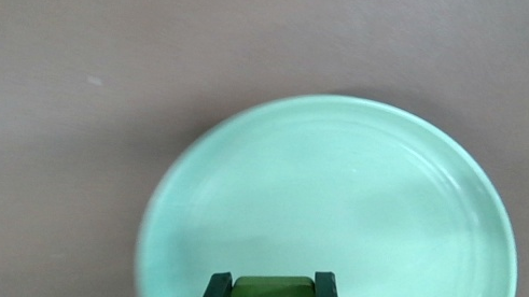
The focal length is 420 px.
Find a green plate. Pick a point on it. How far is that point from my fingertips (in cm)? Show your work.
Where the fingertips would meet: pixel (272, 295), depth ≈ 16.4 cm
Green plate: pixel (348, 187), depth ≈ 23.3 cm
Forward = object depth − fingertip depth = 23.3 − 16.4 = 6.9 cm
Right of the fingertips ≈ 3.8 cm
Down from the fingertips ≈ -3.5 cm
Distance = √(forward² + right² + down²) = √(6.9² + 3.8² + (-3.5)²) = 8.6 cm
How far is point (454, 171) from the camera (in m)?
0.217
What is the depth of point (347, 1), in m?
0.219
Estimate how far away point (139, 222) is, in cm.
24.7
